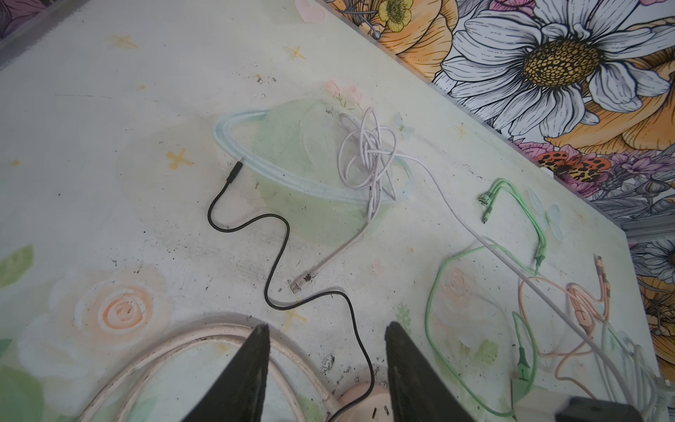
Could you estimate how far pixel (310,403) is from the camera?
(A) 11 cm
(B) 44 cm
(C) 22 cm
(C)
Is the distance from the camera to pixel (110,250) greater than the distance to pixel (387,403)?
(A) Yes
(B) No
(B)
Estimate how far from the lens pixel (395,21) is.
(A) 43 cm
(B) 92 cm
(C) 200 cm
(A)
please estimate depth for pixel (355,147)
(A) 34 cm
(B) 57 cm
(A)
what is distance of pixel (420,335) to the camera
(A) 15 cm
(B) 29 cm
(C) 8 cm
(B)
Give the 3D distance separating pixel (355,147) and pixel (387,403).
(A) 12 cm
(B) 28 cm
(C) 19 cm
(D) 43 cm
(B)
